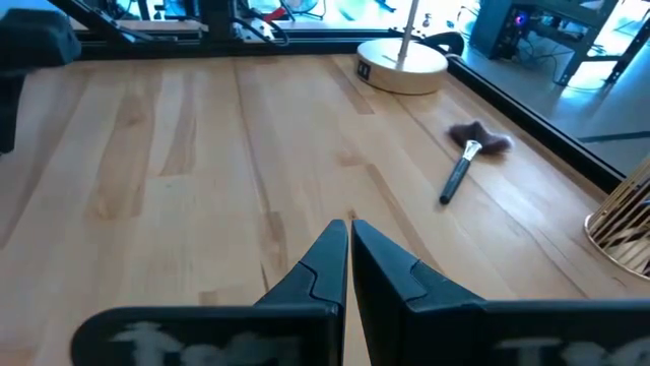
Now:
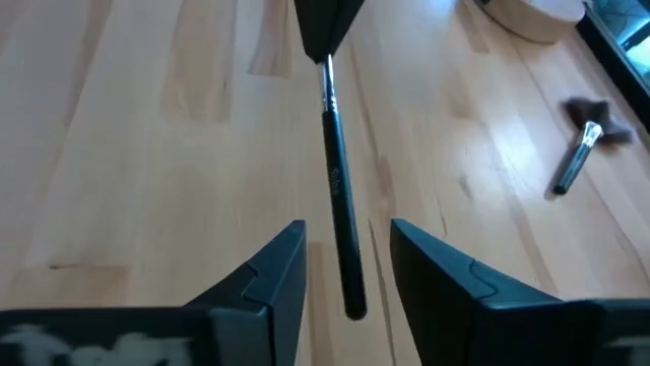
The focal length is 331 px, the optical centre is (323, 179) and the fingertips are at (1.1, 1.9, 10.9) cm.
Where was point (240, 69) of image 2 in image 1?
[152, 175]
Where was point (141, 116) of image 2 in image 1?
[67, 226]
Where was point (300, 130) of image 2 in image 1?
[200, 208]
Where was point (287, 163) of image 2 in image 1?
[188, 235]
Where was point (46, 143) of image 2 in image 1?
out of view
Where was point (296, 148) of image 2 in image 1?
[196, 223]
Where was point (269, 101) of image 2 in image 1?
[176, 192]
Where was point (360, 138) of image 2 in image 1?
[254, 202]
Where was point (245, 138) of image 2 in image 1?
[153, 224]
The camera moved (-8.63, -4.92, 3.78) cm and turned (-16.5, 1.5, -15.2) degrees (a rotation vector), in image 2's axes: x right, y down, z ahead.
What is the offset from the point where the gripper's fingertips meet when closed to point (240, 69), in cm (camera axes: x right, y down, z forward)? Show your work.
Same point in image 1: (152, 175)
Lens distortion: small
With the camera's turn undone = (152, 175) rotated by (16.5, -1.5, 15.2) degrees = (150, 26)
Disparity in x = 150 - 240 = -90 px
Pixels from centre = 150 - 323 = -173 px
Depth = (focal length * move right - pixels from centre * move ahead) / disparity = (331 * (-8.63) - (-173) * 3.78) / (-90) = (-2856.53 - (-653.94)) / (-90) = -2202.59 / (-90) = 24.5 cm
Right of the camera = (x - centre x) * depth / focal length = (240 - 323) * 24.5 / 331 = -6.1 cm
Down from the camera = (y - centre y) * depth / focal length = (69 - 179) * 24.5 / 331 = -8.1 cm
From the fingertips = (right, down, depth) - fingertips = (-6.1, -8.1, 24.5) - (1.1, 1.9, 10.9) = (-7.2, -10.0, 13.6) cm
Between the fingers? no
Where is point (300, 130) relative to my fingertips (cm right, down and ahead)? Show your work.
Same point in image 1: (200, 208)
Lens distortion: small
With the camera's turn undone = (200, 208) rotated by (16.5, -1.5, 15.2) degrees = (196, 76)
Disparity in x = 196 - 300 = -104 px
Pixels from centre = 196 - 323 = -127 px
Depth = (focal length * move right - pixels from centre * move ahead) / disparity = (331 * (-8.63) - (-127) * 3.78) / (-104) = (-2856.53 - (-480.06)) / (-104) = -2376.47 / (-104) = 22.9 cm
Right of the camera = (x - centre x) * depth / focal length = (300 - 323) * 22.9 / 331 = -1.6 cm
Down from the camera = (y - centre y) * depth / focal length = (130 - 179) * 22.9 / 331 = -3.4 cm
From the fingertips = (right, down, depth) - fingertips = (-1.6, -3.4, 22.9) - (1.1, 1.9, 10.9) = (-2.7, -5.3, 12.0) cm
Between the fingers? no
